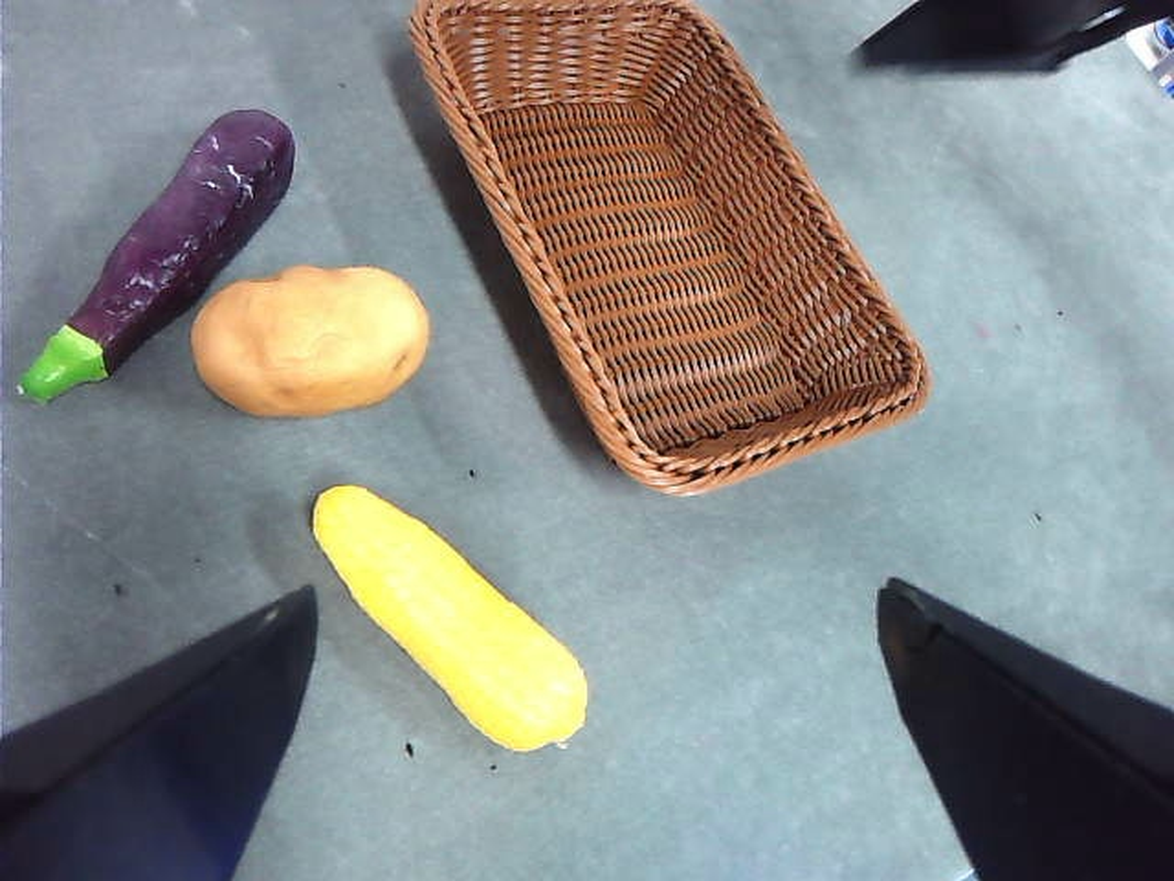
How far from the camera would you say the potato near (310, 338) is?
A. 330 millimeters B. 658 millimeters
A. 330 millimeters
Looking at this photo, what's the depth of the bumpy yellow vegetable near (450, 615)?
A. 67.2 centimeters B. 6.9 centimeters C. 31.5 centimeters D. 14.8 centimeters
C. 31.5 centimeters
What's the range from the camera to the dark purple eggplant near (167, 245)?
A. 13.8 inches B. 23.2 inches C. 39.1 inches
A. 13.8 inches
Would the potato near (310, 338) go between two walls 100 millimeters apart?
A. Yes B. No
A. Yes
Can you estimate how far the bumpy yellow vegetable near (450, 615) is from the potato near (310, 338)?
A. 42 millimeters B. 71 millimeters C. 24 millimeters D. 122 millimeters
D. 122 millimeters
